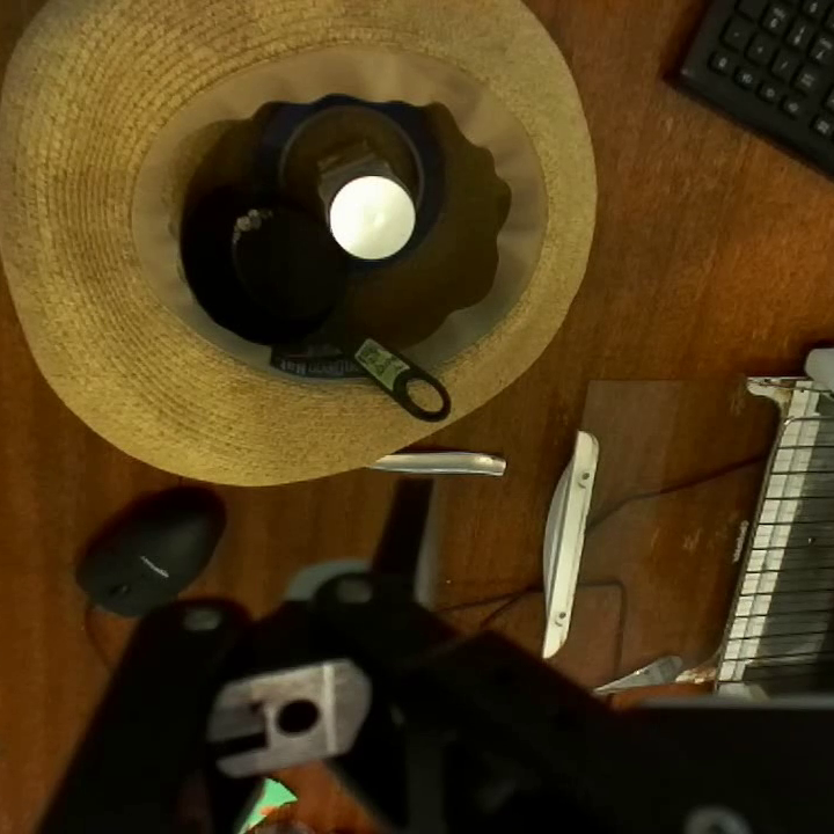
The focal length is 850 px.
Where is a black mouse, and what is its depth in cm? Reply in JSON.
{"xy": [151, 551], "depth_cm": 55.1}
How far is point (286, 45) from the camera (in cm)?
39.6
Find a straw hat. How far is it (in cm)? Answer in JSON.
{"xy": [136, 77], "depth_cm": 38.1}
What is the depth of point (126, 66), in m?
0.376
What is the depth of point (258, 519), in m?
0.593
